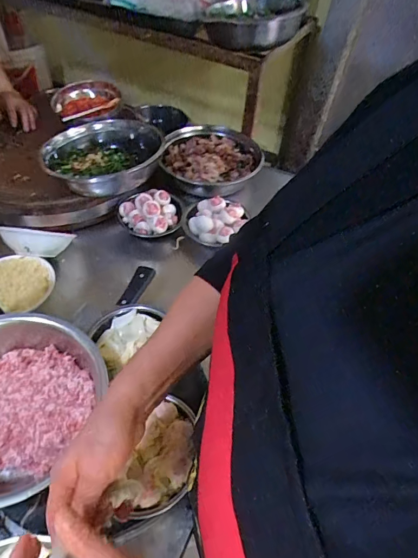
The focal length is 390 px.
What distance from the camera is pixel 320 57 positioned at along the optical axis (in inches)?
47.91

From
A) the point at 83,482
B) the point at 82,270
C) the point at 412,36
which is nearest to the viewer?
the point at 83,482

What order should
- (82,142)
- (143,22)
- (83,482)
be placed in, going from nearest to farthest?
(83,482) < (82,142) < (143,22)

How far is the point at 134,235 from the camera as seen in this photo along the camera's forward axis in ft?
2.658

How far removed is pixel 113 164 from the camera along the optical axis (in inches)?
33.53

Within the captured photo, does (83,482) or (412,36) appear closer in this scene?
(83,482)

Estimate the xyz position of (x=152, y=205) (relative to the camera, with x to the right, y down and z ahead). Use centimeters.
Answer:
(-11.8, -15.6, 81.7)

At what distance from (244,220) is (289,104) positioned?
670mm

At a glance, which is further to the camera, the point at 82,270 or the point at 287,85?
the point at 287,85

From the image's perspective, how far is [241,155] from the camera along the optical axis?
0.982 metres

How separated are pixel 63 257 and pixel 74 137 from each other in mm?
299

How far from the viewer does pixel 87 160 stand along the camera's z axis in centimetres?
84.9

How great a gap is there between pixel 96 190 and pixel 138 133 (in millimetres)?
195

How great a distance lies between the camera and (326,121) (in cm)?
133.5

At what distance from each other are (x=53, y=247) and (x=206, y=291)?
1.505 feet

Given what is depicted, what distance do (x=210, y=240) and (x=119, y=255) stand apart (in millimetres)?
199

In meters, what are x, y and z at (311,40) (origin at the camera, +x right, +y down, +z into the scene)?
(0.306, -0.713, 1.157)

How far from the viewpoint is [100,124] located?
3.001 feet

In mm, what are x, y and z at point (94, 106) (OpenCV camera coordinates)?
(-296, -445, 1000)

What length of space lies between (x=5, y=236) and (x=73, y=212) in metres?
0.160

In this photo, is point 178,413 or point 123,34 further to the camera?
point 123,34

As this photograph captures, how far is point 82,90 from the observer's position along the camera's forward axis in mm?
1001

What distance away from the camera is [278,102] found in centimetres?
122.6
